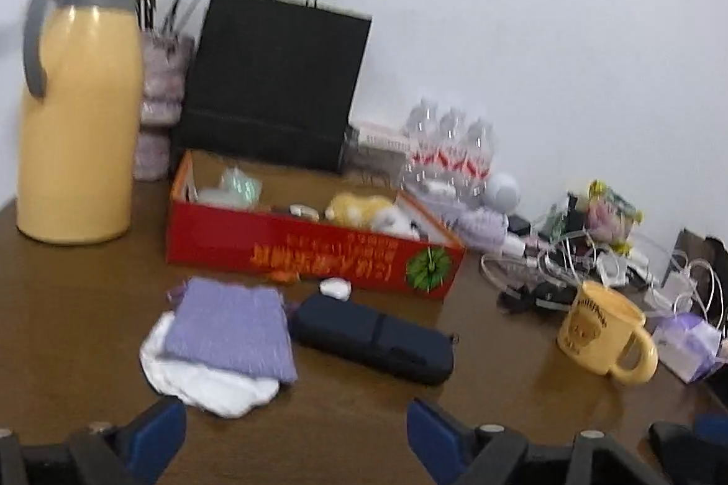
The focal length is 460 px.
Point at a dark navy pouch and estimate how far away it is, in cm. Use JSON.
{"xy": [372, 338], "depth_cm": 36.9}
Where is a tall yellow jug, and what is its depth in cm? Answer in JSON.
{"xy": [77, 114], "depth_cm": 38.7}
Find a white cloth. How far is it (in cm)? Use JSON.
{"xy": [204, 384], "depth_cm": 29.8}
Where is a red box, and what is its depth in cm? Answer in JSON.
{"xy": [310, 260], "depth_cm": 47.8}
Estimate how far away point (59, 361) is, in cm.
29.6
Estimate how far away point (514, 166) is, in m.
0.85
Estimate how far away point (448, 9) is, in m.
0.69
